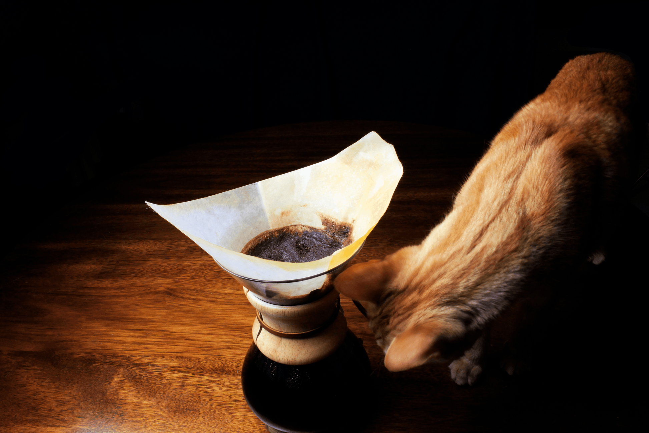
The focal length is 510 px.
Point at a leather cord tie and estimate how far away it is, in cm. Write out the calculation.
Location: (301, 334)
Edge pixels: (257, 334), (337, 316)
Size in pixels = √((337 − 257)² + (334 − 316)²) = 82 px
Actual size ≈ 7.0 cm
Distance from the camera = focal length × actual size ÷ size in pixels = 510 × 7.0 ÷ 82 = 43.5 cm
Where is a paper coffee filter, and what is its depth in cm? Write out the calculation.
Location: (292, 204)
Edge pixels: (191, 239), (402, 173)
Size in pixels = √((402 − 191)² + (239 − 173)²) = 221 px
Actual size ≈ 20.2 cm
Distance from the camera = focal length × actual size ÷ size in pixels = 510 × 20.2 ÷ 221 = 46.6 cm
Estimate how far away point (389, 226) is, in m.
0.684
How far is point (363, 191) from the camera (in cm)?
46.6
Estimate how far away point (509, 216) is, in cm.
51.1
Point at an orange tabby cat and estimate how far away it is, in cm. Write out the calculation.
Location: (508, 222)
Edge pixels: (386, 365), (633, 69)
Size in pixels = √((633 − 386)² + (365 − 69)²) = 386 px
Actual size ≈ 39.6 cm
Distance from the camera = focal length × actual size ÷ size in pixels = 510 × 39.6 ÷ 386 = 52.3 cm
